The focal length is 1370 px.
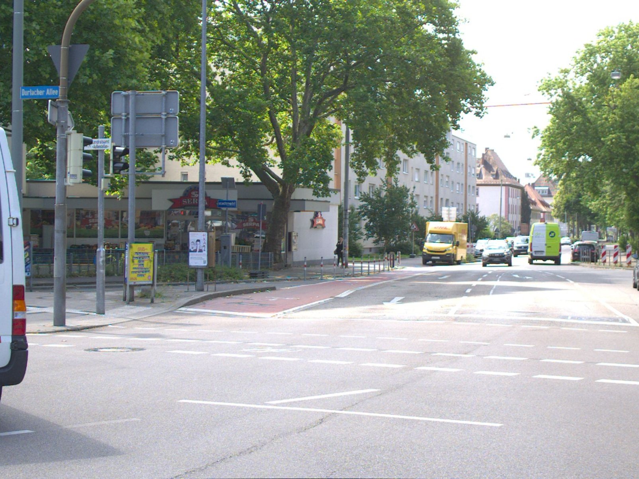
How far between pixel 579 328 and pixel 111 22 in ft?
64.1

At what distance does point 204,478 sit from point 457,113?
51655 mm

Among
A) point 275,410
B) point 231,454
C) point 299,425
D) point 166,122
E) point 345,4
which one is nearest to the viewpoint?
point 231,454

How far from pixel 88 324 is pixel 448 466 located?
14.2 metres

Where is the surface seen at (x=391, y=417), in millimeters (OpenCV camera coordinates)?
(584, 1431, 11073)

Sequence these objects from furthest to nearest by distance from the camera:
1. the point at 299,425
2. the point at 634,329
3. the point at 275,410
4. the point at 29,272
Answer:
the point at 634,329 → the point at 275,410 → the point at 299,425 → the point at 29,272

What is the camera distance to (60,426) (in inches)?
413

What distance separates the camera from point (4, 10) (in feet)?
115

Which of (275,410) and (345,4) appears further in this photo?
(345,4)

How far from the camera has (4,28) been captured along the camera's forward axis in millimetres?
36695

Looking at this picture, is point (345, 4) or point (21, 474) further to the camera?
point (345, 4)

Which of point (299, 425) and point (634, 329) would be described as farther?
point (634, 329)

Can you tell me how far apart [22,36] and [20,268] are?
27.7 m

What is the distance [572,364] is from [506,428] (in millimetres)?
5734

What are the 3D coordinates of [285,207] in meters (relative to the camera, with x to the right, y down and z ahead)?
(-1.64, -1.56, 66.34)

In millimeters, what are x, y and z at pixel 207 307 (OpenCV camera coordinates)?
(-2292, 1380, 27991)

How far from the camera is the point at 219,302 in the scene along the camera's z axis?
29900 millimetres

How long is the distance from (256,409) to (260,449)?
2.16 metres

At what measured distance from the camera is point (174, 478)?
8324mm

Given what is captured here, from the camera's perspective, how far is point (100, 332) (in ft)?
69.7

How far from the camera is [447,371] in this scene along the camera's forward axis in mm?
14948

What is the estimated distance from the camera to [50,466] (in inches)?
344

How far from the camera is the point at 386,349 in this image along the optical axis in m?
17.9
